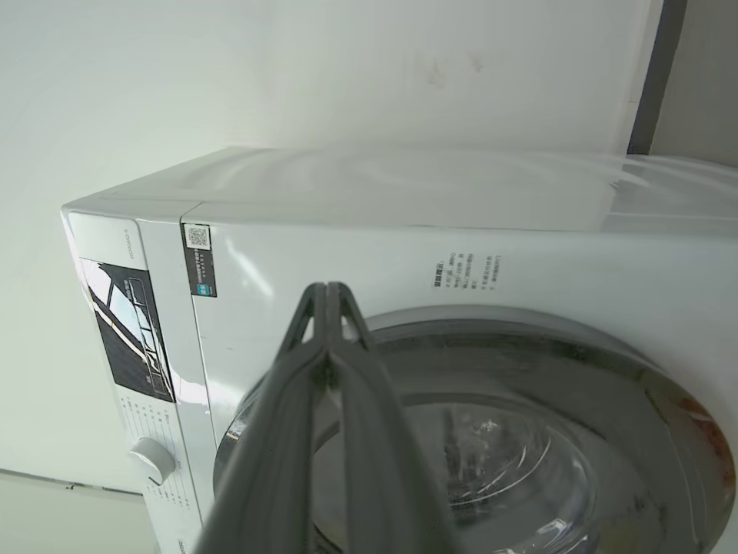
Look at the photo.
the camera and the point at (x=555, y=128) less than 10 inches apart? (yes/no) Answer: No.
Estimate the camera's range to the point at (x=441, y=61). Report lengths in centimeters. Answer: 78.4
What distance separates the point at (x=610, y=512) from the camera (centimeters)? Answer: 40.6
